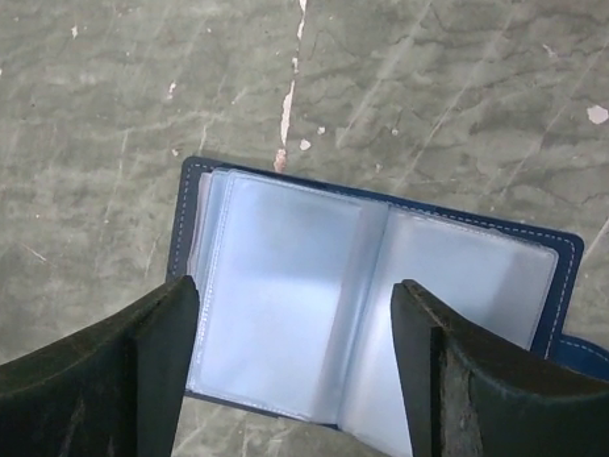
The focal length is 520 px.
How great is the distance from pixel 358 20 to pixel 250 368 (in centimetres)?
14.6

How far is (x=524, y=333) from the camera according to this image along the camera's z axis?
8.13 inches

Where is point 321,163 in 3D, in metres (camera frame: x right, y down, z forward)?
(0.007, -0.026, 0.208)

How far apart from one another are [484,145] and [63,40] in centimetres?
17.6

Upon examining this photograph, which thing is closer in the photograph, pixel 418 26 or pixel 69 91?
pixel 418 26

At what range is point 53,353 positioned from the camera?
0.305 ft

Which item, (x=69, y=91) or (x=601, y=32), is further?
(x=69, y=91)

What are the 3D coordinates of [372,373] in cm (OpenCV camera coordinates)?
(2.8, 5.8, 20.8)

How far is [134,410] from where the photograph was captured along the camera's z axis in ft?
0.34

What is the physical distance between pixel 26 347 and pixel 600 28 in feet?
0.90

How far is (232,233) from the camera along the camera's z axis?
0.21 metres

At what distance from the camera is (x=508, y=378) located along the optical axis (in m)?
0.07

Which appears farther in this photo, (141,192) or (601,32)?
(141,192)

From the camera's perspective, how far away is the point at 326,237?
204mm

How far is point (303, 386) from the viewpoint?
21.6 cm

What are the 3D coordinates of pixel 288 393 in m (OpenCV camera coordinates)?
(-0.007, 0.069, 0.217)

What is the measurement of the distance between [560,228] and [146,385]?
0.539 ft

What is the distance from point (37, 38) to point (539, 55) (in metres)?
0.20

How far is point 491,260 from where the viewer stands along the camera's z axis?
204 millimetres

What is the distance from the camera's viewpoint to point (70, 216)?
22.6cm
